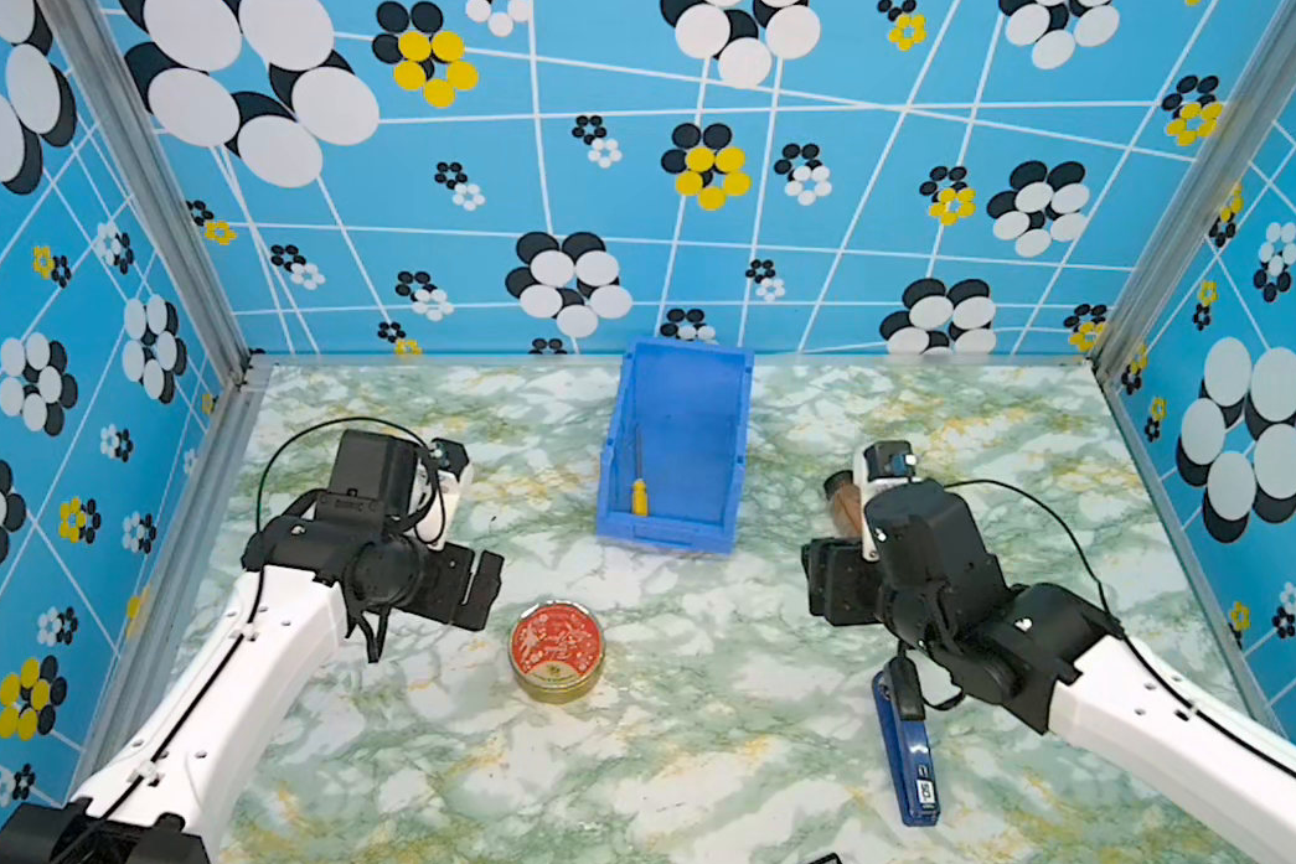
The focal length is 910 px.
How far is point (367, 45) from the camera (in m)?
0.94
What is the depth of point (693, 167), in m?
1.05
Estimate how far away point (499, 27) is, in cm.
92.6
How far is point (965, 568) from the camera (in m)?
0.60
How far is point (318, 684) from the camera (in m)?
0.94
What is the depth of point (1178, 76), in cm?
95.4
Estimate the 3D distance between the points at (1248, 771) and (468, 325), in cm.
97.8
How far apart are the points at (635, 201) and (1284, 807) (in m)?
0.85
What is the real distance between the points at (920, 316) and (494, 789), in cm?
79.9
